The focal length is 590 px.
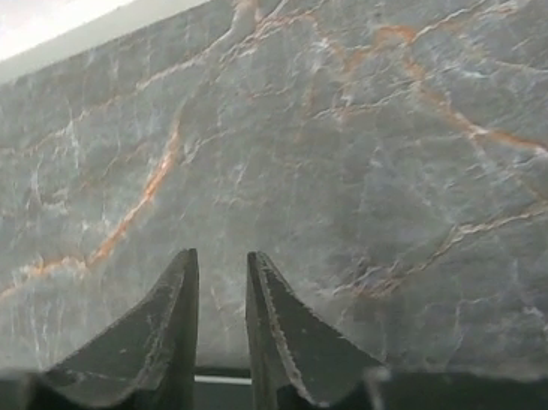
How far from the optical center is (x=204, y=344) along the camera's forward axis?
0.21 metres

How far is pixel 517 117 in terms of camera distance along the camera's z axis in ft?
0.53

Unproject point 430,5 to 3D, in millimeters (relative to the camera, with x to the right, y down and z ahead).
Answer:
(49, -63, 185)

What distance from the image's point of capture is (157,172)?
0.24m

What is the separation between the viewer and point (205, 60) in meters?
0.24

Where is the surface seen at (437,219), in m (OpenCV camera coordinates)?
(0.046, 0.004, 0.169)

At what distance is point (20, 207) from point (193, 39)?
0.454 feet

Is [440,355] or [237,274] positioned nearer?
[440,355]

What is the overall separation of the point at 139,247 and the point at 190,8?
0.363 ft

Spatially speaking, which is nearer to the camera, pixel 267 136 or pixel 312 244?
pixel 312 244

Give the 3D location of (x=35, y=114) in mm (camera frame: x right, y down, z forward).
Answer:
(-135, -51, 320)

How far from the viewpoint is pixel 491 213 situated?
0.16m

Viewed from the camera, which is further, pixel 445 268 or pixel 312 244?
pixel 312 244

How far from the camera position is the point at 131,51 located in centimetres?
27.7

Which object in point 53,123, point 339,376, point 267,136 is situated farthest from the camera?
point 53,123

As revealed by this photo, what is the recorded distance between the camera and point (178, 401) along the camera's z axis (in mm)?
80

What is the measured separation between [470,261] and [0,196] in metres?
0.27

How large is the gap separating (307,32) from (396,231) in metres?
0.08

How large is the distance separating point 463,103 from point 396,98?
0.072ft

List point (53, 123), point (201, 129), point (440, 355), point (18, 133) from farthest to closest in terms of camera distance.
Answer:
1. point (18, 133)
2. point (53, 123)
3. point (201, 129)
4. point (440, 355)

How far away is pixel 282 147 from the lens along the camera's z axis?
208 mm

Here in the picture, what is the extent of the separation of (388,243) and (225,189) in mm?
70

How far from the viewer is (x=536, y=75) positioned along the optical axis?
161 mm
